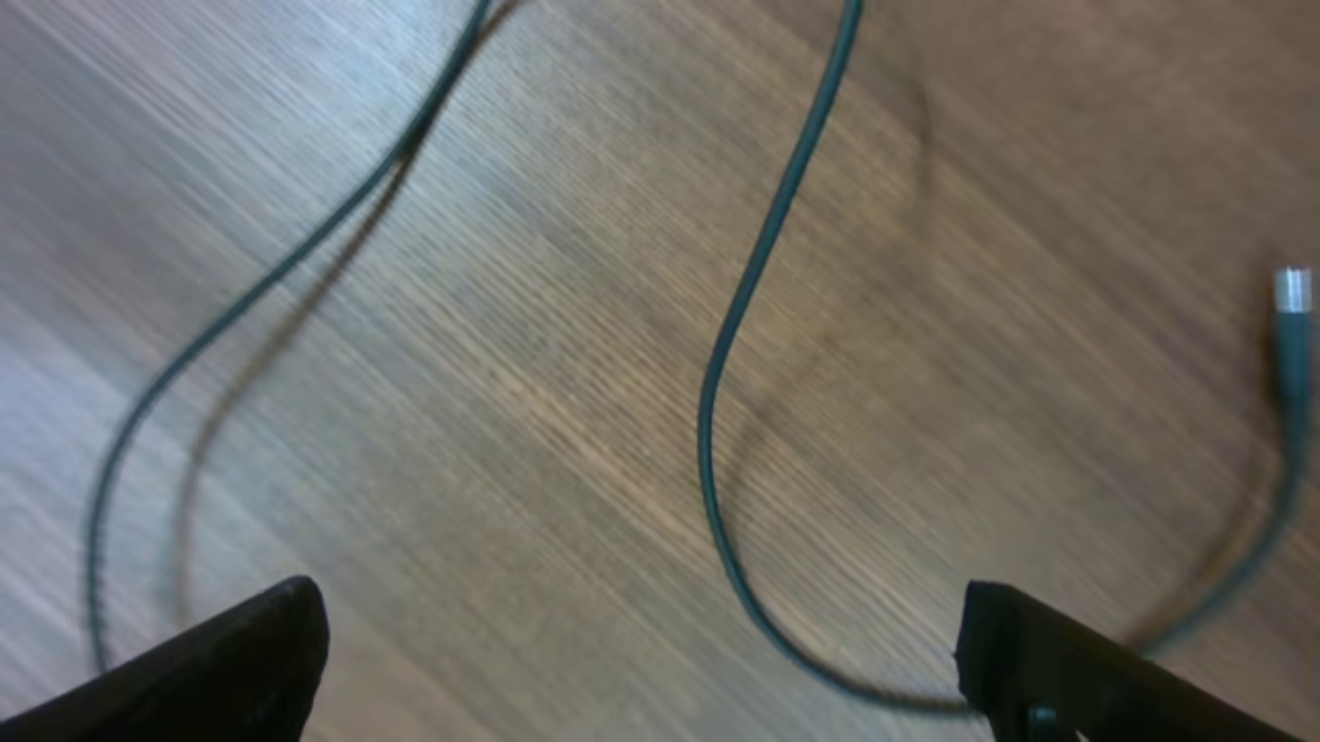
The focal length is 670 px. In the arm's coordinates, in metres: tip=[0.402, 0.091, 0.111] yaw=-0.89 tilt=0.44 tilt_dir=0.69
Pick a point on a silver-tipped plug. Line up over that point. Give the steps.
Silver-tipped plug: pixel (1294, 277)
Going straight down, the gripper lands at: (655, 482)
Offset right in the picture ≈ 0.198 m
Offset up in the picture ≈ 0.066 m
Picture right, in the arm's axes = (cos(yaw), sin(yaw)) = (cos(-0.89), sin(-0.89)) = (0.629, -0.777)
Picture up, in the arm's axes = (-sin(yaw), cos(yaw)) = (0.777, 0.629)
Move = offset right × picture right + offset up × picture up = 0.198 × (0.629, -0.777) + 0.066 × (0.777, 0.629) = (0.176, -0.112) m
Goal = tip + move = (0.402, 0.091) + (0.176, -0.112) = (0.578, -0.021) m
Distance to move = √(0.176² + (-0.112)²) = 0.209 m
Lined up already (within 0.02 m)? 0.209 ≥ 0.02, so no
